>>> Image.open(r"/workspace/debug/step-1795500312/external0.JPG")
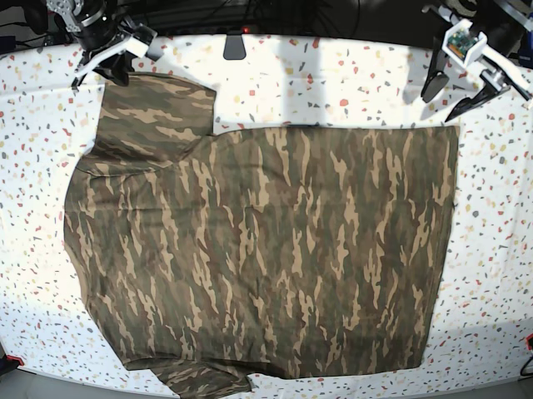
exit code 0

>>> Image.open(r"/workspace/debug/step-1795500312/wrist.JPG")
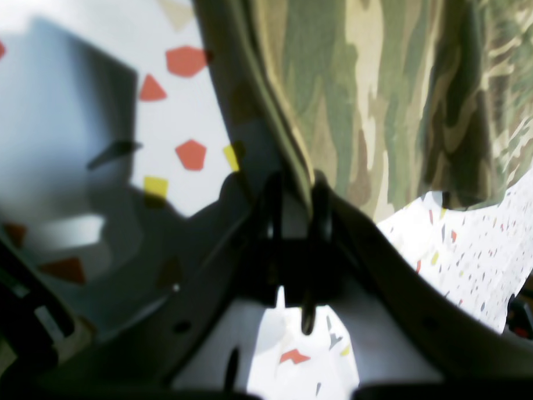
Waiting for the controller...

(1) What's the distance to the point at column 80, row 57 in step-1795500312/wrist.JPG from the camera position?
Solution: 87 mm, roughly.
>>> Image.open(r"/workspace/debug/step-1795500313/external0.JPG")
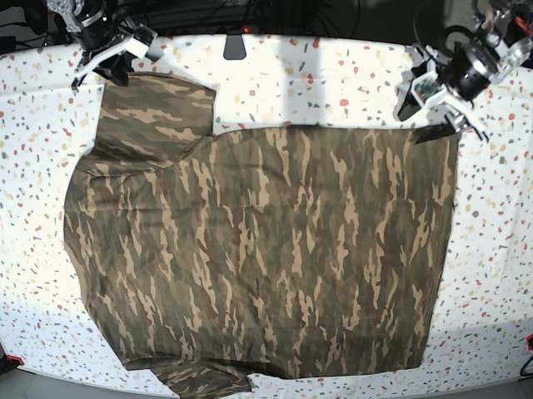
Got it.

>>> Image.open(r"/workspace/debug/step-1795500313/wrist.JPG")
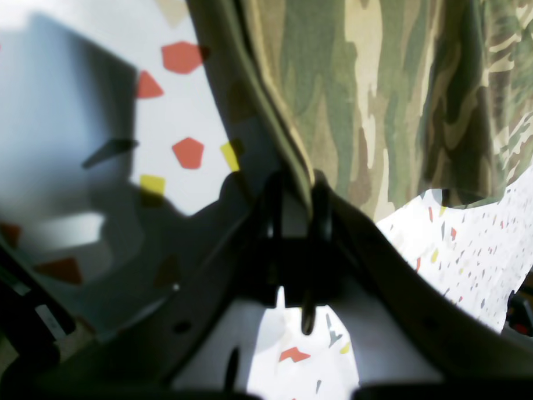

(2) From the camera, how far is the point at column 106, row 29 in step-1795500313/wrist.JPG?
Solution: Estimated at 87 mm.
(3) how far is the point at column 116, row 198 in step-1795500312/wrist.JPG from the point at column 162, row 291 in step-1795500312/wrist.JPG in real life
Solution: I get 32 mm.
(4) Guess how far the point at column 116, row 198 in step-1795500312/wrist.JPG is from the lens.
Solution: Depth: 103 mm.
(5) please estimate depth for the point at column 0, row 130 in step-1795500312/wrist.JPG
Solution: Roughly 84 mm from the viewpoint.
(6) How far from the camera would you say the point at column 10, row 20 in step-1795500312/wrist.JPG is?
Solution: Approximately 78 mm.
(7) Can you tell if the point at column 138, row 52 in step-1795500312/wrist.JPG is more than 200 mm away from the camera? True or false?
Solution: false
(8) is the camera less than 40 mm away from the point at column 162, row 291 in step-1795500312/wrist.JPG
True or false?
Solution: false
